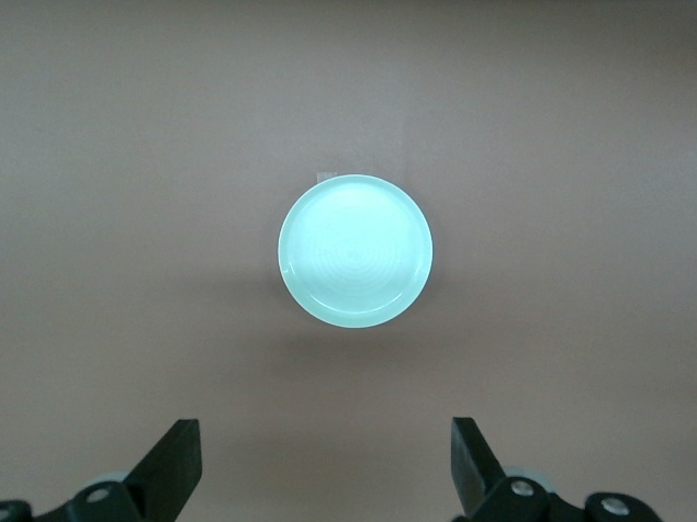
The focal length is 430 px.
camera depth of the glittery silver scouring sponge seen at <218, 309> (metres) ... no glittery silver scouring sponge visible
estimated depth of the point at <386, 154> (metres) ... 0.510
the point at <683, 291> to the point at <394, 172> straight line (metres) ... 0.397
